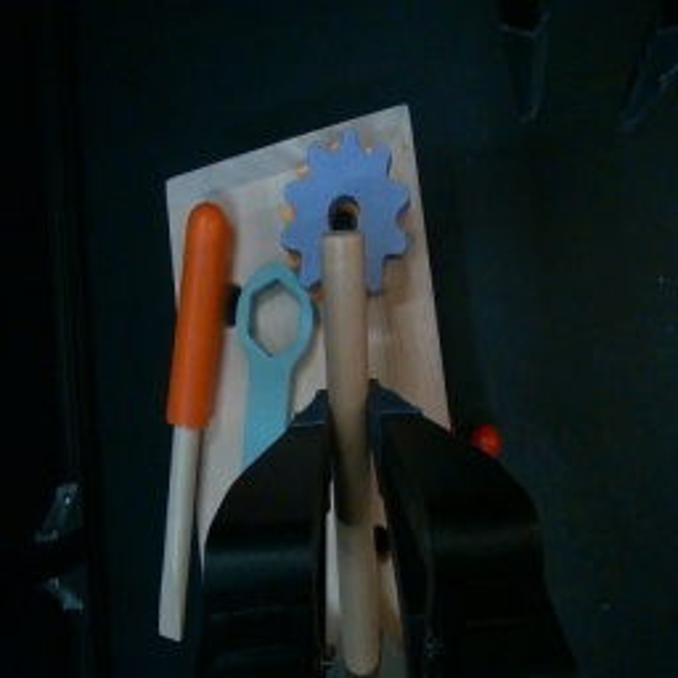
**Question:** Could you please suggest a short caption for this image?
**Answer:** Gripper holding a rod over toy tools

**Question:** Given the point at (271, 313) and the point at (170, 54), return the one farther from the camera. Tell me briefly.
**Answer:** The point at (170, 54), it's more distant.

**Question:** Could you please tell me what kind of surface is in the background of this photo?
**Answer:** A dark, nearly black surface

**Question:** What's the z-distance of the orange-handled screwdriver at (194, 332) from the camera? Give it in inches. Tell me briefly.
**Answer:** Looks like 8.0 in.

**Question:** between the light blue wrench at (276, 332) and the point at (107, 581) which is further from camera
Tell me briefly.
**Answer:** It would be the point at (107, 581).

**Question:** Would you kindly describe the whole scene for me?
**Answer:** A black gripper holds a light wooden rod above a pale wooden board. On the board are a light blue wrench and a blue-purple gear with something orange beneath it, and an orange-handled screwdriver lies along the left side. The surroundings are very dark, with a small round red object to the right of the board.

